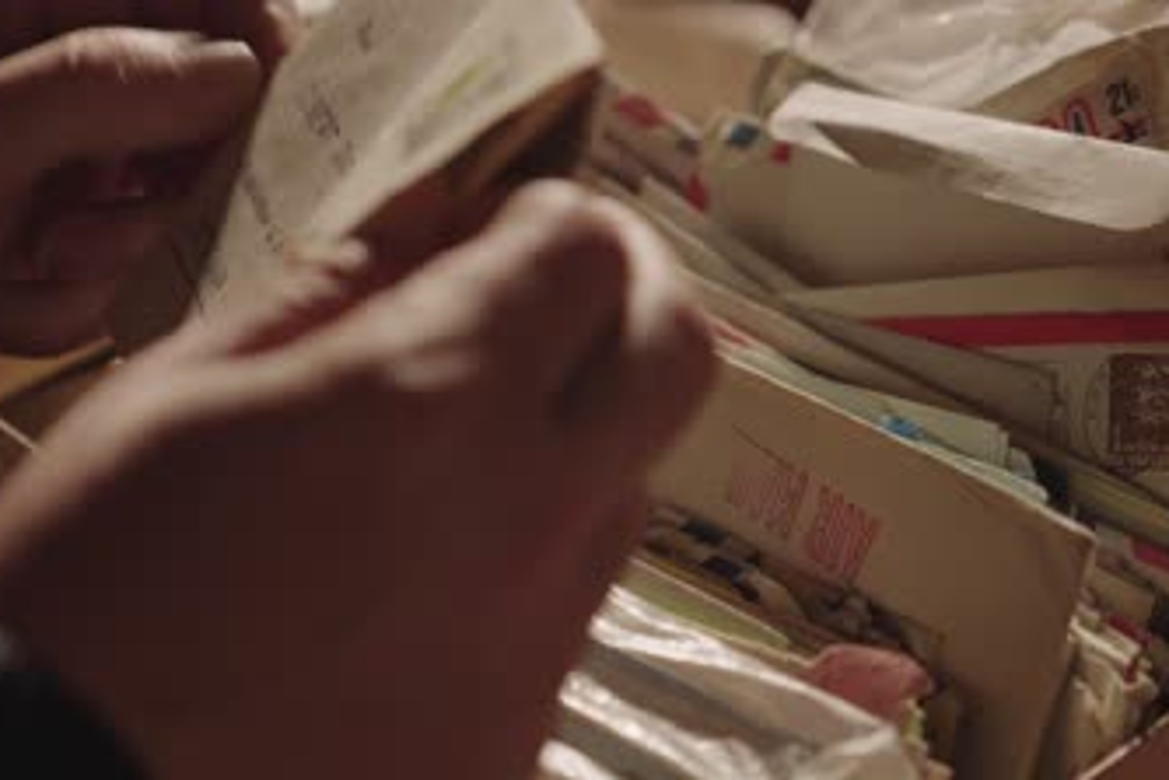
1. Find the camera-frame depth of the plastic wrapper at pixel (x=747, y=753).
602 millimetres
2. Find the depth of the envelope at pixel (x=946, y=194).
676 millimetres
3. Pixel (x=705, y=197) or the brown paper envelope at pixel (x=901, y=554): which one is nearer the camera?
the brown paper envelope at pixel (x=901, y=554)
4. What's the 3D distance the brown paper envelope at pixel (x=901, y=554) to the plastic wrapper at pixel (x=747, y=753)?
71 millimetres
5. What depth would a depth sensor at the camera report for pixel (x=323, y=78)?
637 millimetres
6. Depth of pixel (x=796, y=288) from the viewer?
708 millimetres
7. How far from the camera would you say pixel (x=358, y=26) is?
637 millimetres
